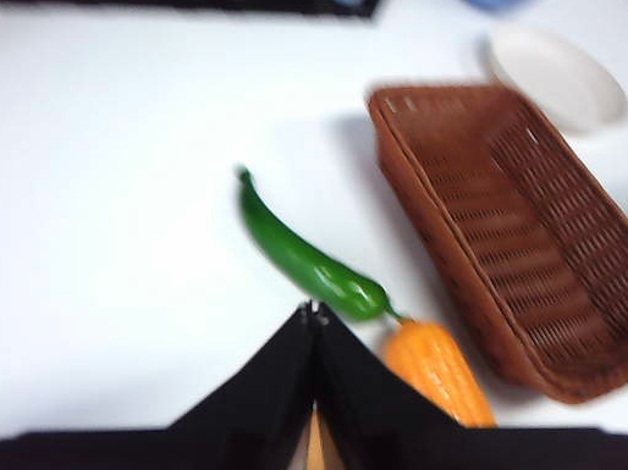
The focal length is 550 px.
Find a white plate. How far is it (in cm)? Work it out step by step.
Location: (560, 73)
Edges: (492, 30), (614, 122)
Apparent span = √((614 − 492)² + (122 − 30)²) = 153 px
Real span ≈ 18.7 cm
Distance = focal length × real span ÷ apparent span = 550 × 18.7 ÷ 153 = 67.2 cm
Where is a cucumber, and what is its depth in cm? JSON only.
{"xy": [306, 250], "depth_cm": 39.0}
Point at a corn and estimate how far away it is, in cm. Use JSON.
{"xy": [439, 366], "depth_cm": 33.3}
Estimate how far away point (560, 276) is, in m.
0.461
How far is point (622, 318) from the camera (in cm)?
43.7
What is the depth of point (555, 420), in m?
0.401
